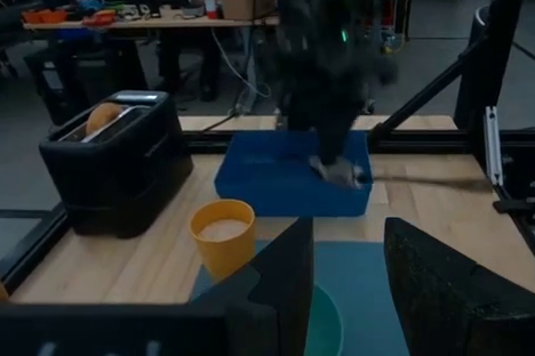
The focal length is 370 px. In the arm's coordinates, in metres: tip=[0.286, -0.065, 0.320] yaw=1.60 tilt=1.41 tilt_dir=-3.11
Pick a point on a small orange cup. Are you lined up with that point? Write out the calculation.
Small orange cup: pixel (229, 253)
Spot straight below the gripper: below the picture
Gap right in the picture ≈ -0.120 m
Gap up in the picture ≈ 0.256 m
Picture right, in the arm's axes = (cos(yaw), sin(yaw)) = (cos(1.60), sin(1.60)) = (-0.029, 1.000)
Picture up, in the arm's axes = (-sin(yaw), cos(yaw)) = (-1.000, -0.029)
Move = gap right · picture right + gap up · picture up = -0.120 · (-0.029, 1.000) + 0.256 · (-1.000, -0.029) = (-0.253, -0.127) m
Goal = tip + move = (0.286, -0.065) + (-0.253, -0.127) = (0.033, -0.192) m
Distance to move = √((-0.253)² + (-0.127)²) = 0.283 m
Lined up (within 0.02 m)? 0.283 ≥ 0.02, so no
